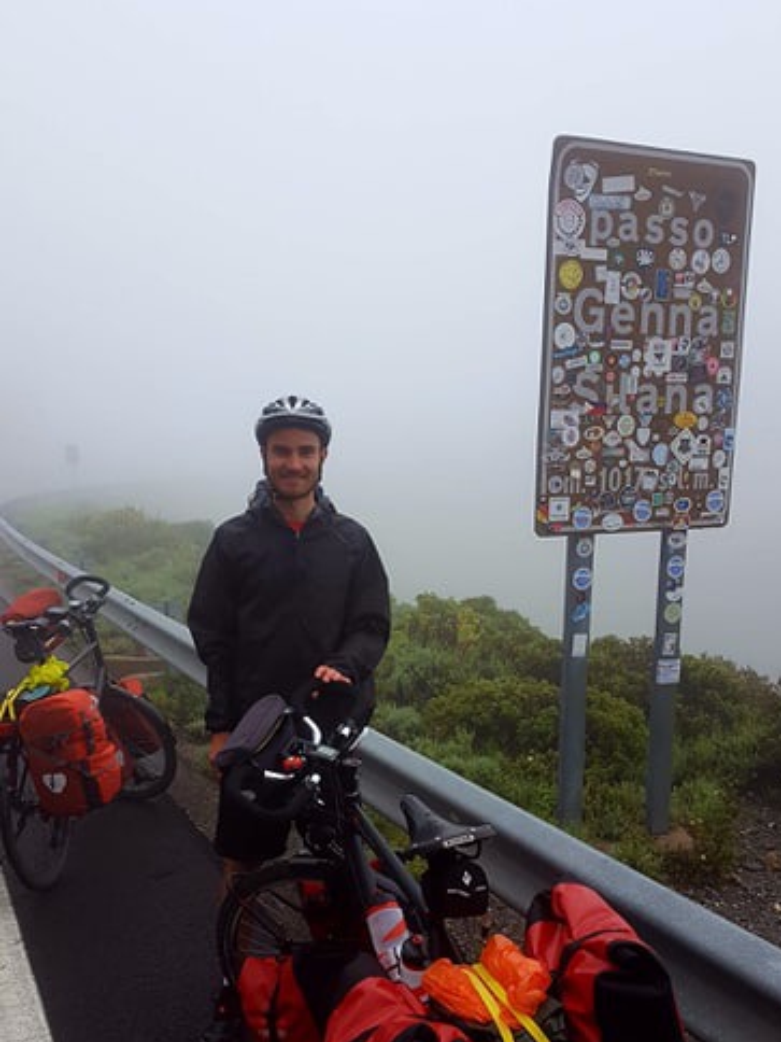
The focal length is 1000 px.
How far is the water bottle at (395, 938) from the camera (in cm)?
280.5
